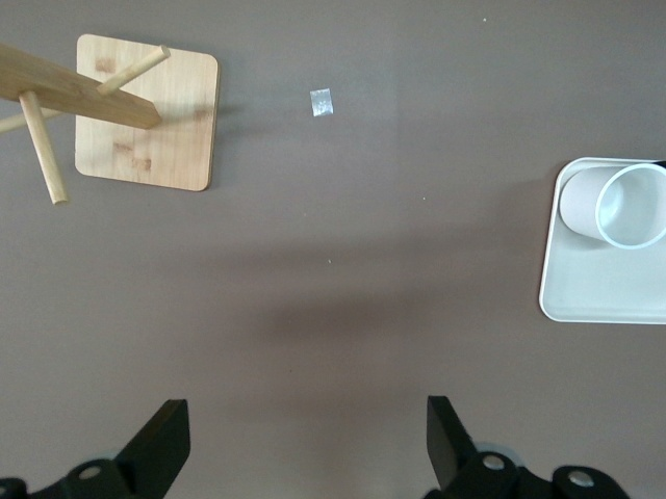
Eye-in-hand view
Pixel column 553, row 466 sits 60.1 cm from the camera.
Between pixel column 387, row 218 and pixel column 428, row 422, the more distant from the lens is pixel column 387, row 218.
From the lens, pixel column 504, row 269 is about 53.7 cm away.
The camera is separated from pixel column 56, row 438 by 56.4 cm.
Pixel column 531, row 32 lies at roughly 47.8 cm from the camera.
